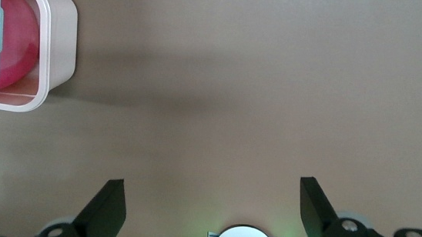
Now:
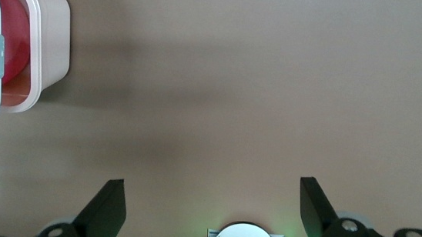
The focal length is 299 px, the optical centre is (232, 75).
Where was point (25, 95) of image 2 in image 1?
[32, 96]
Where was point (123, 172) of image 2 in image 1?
[124, 173]
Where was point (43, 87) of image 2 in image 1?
[50, 88]
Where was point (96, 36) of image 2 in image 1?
[102, 39]
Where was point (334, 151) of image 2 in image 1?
[333, 155]
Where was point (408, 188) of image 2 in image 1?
[406, 192]
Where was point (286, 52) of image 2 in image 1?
[287, 57]
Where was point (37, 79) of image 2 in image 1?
[45, 81]
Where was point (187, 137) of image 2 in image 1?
[189, 139]
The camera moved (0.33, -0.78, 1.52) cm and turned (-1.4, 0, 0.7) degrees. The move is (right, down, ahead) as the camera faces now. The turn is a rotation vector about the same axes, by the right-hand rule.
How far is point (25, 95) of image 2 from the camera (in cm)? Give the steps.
In image 1: (32, 96)
Lens distortion: small
Corrected for the turn = (32, 96) rotated by (1.4, 0, -0.7) degrees = (33, 91)
Parallax in x = 33 − 25 = 8 px, too small to triangulate
Depth ≈ 51.4 cm
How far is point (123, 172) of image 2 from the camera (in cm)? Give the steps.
In image 1: (124, 173)
Lens distortion: small
Corrected for the turn = (124, 173) rotated by (1.4, 0, -0.7) degrees = (126, 166)
Parallax in y = 166 − 172 = -6 px, too small to triangulate
Depth ≈ 69.9 cm
